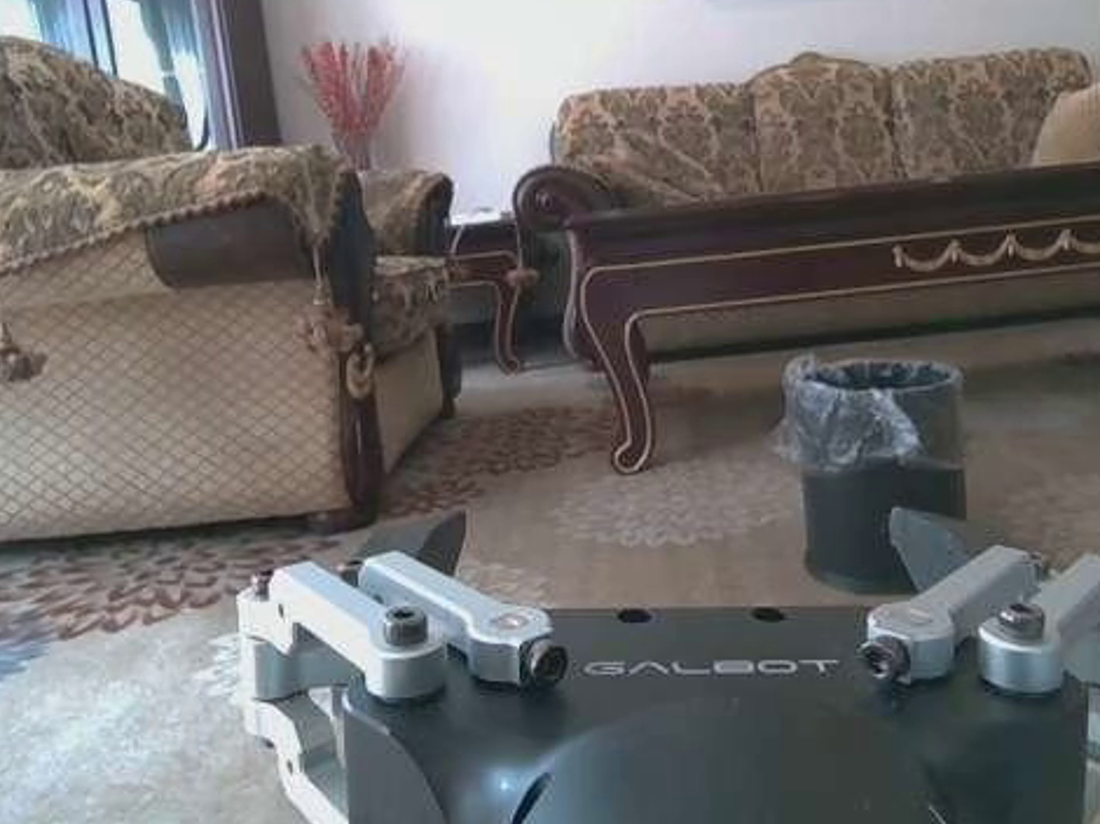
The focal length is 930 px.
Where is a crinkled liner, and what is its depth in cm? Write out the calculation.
Position in the image: (855, 410)
Endpoints: (785, 414), (958, 414)
Span in the image = 958 - 785 = 173 px
True span ≈ 21.4 cm
Depth = focal length * true span / span in the image = 930 * 21.4 / 173 = 115.0 cm
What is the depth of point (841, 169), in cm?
338.8
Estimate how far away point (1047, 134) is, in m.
3.306
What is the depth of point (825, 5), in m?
3.708
